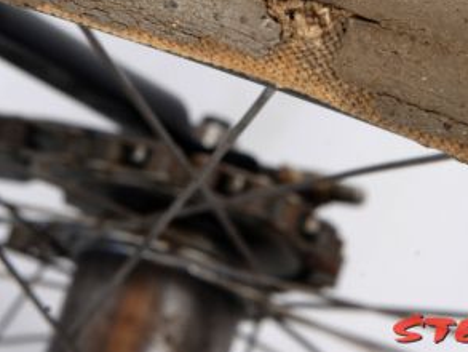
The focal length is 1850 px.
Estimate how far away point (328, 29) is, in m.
0.354
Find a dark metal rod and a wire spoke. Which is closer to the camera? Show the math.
Dark metal rod: pixel (39, 50), depth ≈ 52.4 cm
Wire spoke: pixel (315, 183), depth ≈ 42.1 cm
Depths: 42.1 < 52.4
Closer to the camera: wire spoke
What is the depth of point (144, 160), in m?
0.535
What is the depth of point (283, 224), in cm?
52.3
